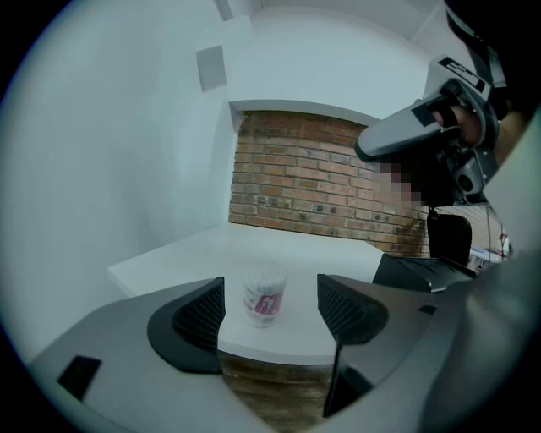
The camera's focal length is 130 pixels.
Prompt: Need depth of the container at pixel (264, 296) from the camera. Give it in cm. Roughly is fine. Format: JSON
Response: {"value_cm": 12}

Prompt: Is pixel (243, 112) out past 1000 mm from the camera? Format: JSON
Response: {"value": false}

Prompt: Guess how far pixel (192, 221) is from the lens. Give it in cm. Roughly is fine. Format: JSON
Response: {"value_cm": 51}

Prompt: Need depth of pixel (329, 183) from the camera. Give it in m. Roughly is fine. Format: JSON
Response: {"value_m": 0.63}

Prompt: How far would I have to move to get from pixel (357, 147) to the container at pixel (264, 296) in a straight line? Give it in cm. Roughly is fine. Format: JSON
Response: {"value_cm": 17}

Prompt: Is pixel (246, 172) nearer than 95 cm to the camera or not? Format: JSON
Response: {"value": true}

